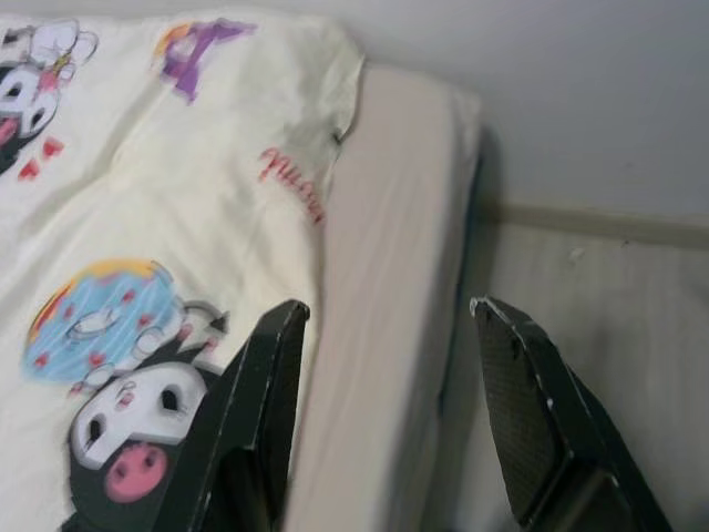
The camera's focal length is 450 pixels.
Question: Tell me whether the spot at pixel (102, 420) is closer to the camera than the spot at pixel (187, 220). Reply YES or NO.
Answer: YES

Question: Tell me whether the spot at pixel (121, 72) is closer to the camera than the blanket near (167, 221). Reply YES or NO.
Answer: NO

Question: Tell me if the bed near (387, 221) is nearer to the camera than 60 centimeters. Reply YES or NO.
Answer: YES

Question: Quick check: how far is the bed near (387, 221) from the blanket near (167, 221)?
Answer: 21.4 centimeters

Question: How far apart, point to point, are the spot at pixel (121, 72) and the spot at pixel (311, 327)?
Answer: 38.2 centimeters

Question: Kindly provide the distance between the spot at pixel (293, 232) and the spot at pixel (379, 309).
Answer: 11.0 centimeters

